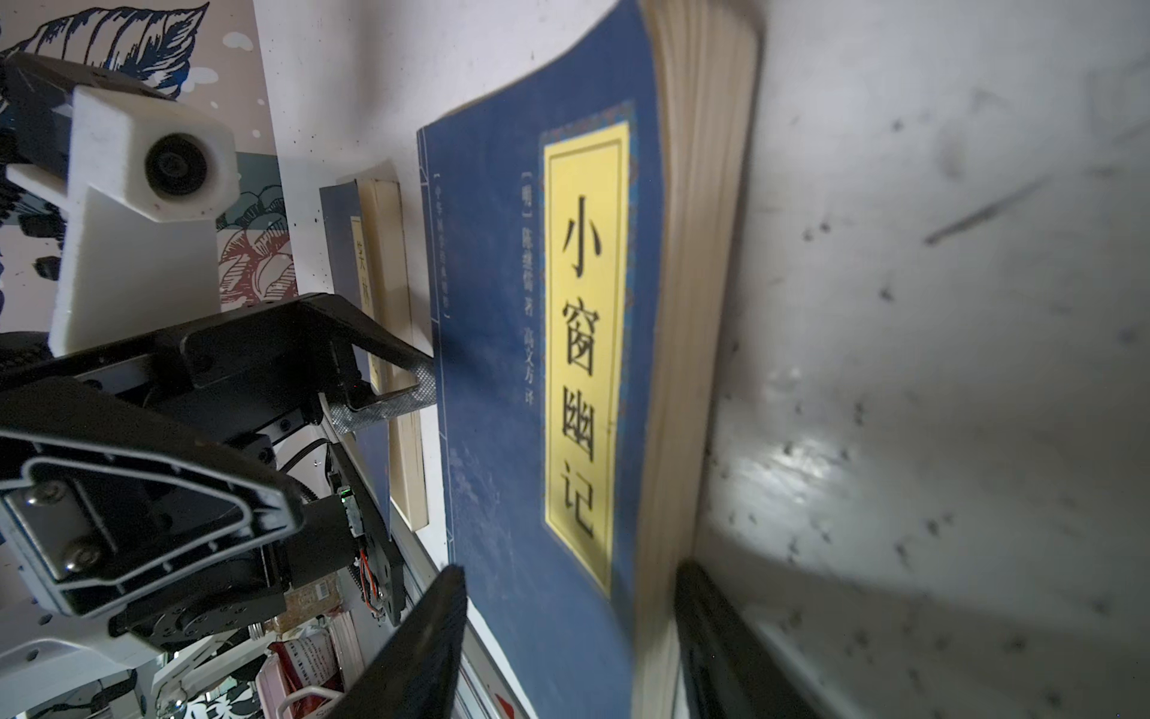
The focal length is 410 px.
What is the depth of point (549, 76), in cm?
8.2
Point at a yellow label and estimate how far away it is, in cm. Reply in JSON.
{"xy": [584, 163], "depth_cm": 7.8}
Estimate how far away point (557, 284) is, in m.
0.092
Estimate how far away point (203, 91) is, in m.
0.467
